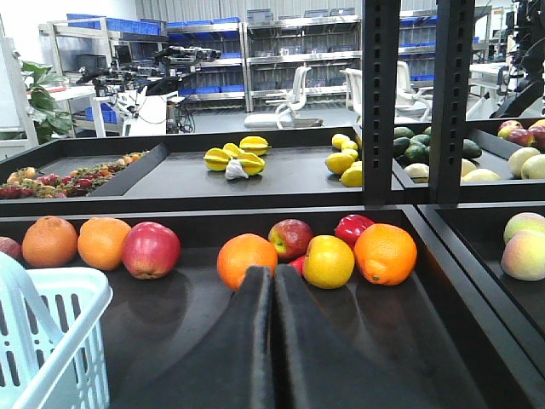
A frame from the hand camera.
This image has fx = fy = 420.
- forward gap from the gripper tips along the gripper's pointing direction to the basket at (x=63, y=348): 0.16 m
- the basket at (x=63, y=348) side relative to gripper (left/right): left
